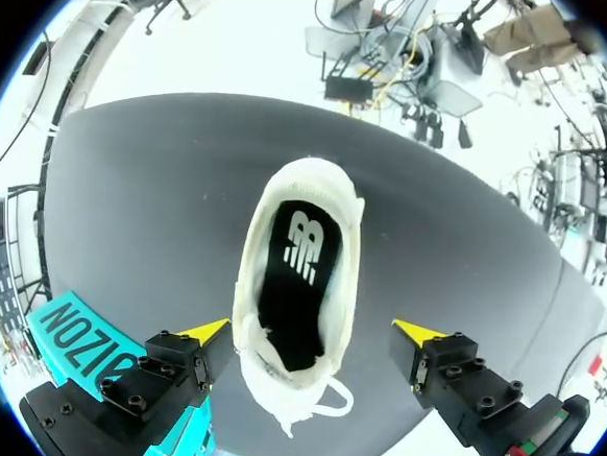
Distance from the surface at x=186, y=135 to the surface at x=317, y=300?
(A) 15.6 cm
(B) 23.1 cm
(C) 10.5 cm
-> B
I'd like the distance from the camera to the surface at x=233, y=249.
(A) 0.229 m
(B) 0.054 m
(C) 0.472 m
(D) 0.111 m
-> A
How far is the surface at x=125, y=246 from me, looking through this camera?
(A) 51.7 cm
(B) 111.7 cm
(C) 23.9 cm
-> C
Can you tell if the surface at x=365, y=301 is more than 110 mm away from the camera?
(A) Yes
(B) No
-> A
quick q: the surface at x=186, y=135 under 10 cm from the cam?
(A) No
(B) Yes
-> A
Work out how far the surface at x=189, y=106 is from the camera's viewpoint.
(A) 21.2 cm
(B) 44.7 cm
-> A
